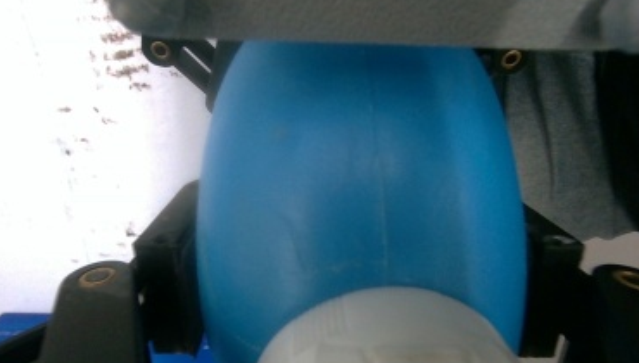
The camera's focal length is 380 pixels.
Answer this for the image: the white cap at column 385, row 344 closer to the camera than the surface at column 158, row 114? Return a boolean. True
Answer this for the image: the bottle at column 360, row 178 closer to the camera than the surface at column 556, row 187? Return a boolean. True
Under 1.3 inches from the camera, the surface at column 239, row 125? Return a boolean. False
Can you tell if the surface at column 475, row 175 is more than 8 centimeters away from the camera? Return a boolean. False
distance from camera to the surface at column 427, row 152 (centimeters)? 6.4 centimeters
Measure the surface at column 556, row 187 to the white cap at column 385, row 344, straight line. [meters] 0.407 meters
